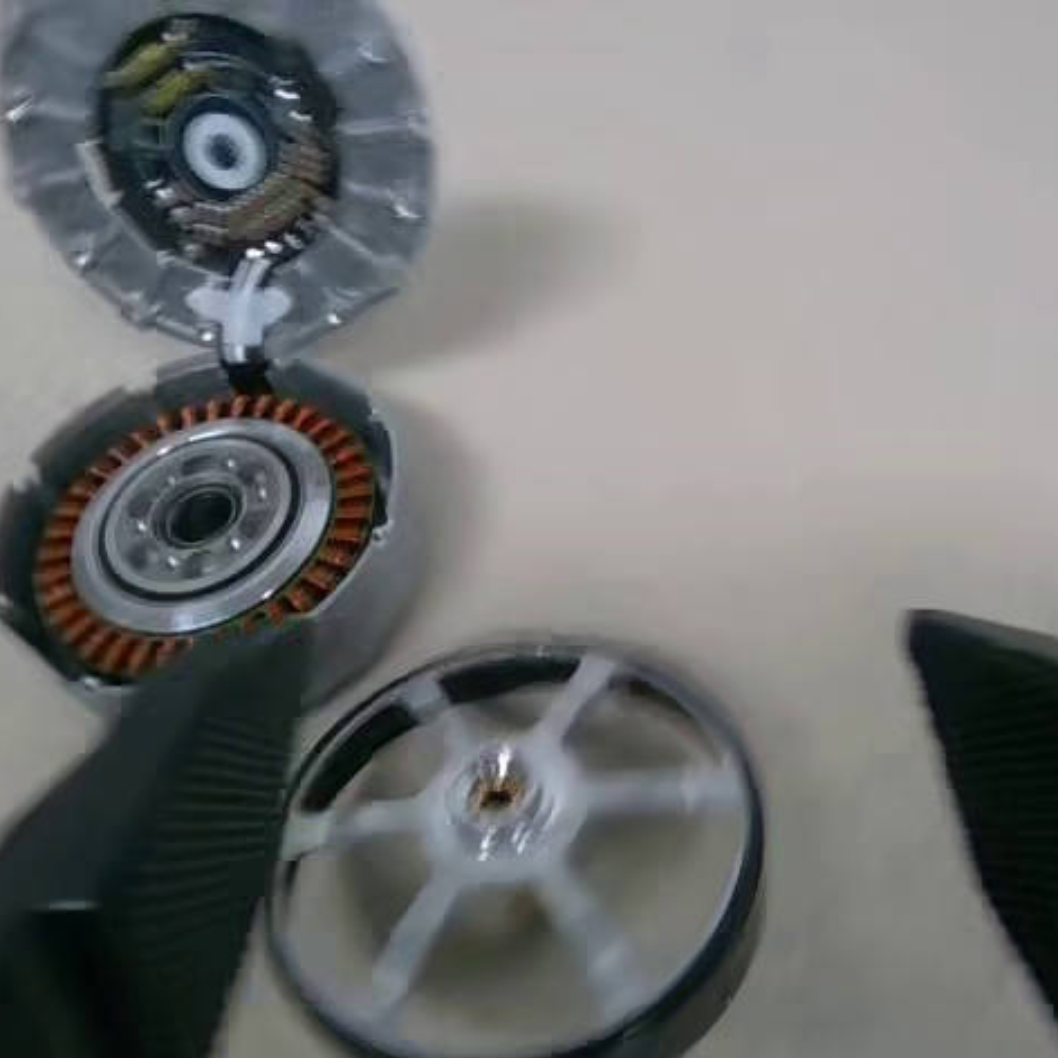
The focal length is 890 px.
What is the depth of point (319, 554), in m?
0.189
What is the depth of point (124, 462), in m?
0.214
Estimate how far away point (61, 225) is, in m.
0.205
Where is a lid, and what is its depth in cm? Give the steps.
Location: (218, 158)
Endpoints: (12, 181), (429, 181)
Apparent span = 429 - 12 = 417 px
Actual span ≈ 9.5 cm
Distance = focal length · actual span / apparent span = 890 · 9.5 / 417 = 20.3 cm
